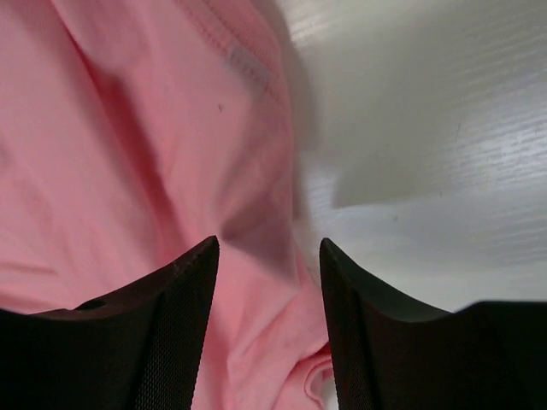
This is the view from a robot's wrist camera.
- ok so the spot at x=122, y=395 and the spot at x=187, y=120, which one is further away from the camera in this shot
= spot at x=187, y=120
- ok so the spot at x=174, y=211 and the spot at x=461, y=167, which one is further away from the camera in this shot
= spot at x=174, y=211
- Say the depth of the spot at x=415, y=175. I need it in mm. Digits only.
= 143
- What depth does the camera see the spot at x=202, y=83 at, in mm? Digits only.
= 137
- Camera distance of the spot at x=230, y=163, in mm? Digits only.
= 148
